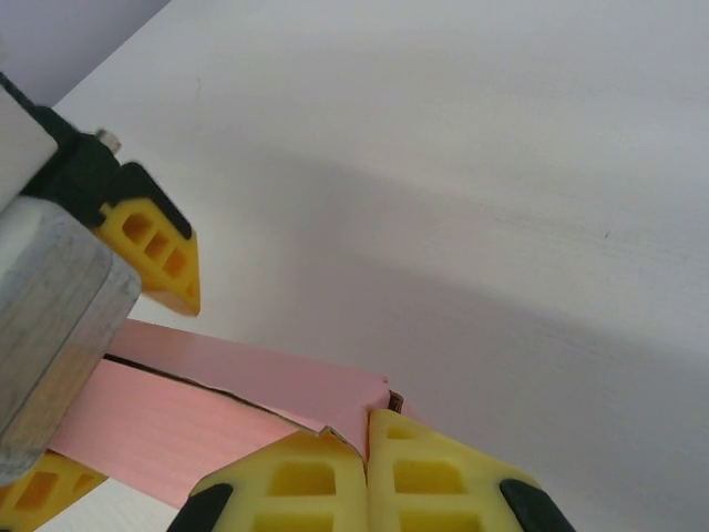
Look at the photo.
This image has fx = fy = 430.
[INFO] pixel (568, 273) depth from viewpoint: 0.208 m
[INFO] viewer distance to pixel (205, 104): 0.408 m
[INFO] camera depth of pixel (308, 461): 0.072 m
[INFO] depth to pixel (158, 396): 0.106 m
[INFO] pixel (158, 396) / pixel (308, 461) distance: 0.053 m
